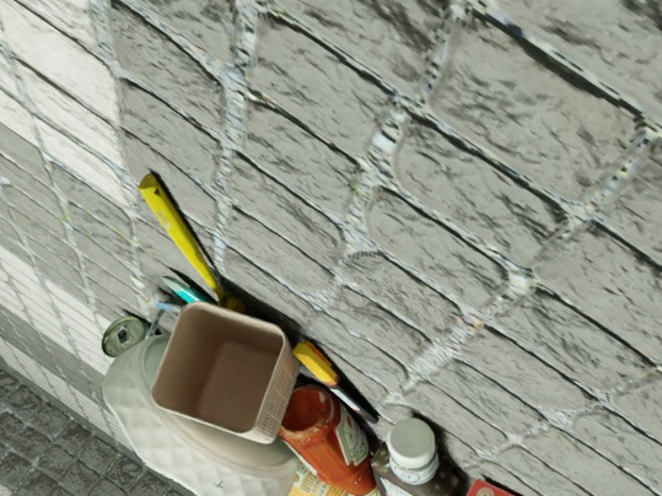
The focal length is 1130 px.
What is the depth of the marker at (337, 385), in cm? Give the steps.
Edges: (297, 342), (372, 425)
True size across the line of sight ≈ 9.1 cm
Apparent size = √((372 − 297)² + (425 − 342)²) = 112 px
Depth = focal length × true size ÷ apparent size = 1130 × 9.1 ÷ 112 = 91.8 cm
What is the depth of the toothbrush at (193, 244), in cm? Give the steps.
Edges: (144, 175), (235, 311)
True size across the line of sight ≈ 12.1 cm
Apparent size = √((235 − 144)² + (311 − 175)²) = 164 px
Depth = focal length × true size ÷ apparent size = 1130 × 12.1 ÷ 164 = 83.4 cm
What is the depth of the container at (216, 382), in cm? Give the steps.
Edges: (164, 350), (292, 392)
True size across the line of sight ≈ 11.0 cm
Apparent size = √((292 − 164)² + (392 − 350)²) = 135 px
Depth = focal length × true size ÷ apparent size = 1130 × 11.0 ÷ 135 = 92.1 cm
